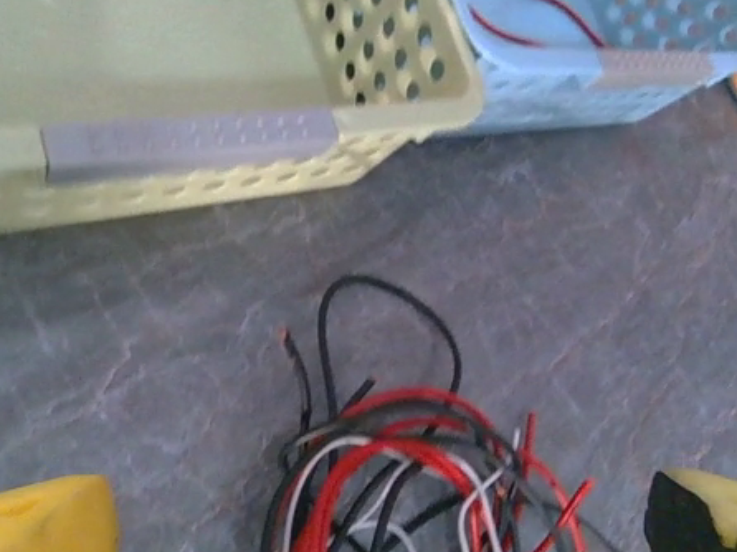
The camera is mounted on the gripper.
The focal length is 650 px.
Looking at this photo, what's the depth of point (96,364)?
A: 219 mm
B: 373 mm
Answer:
A
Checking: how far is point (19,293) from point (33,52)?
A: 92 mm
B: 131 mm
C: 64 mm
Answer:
A
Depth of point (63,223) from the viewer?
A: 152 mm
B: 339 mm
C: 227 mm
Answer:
C
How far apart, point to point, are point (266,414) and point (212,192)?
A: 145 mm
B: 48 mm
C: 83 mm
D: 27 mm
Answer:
C
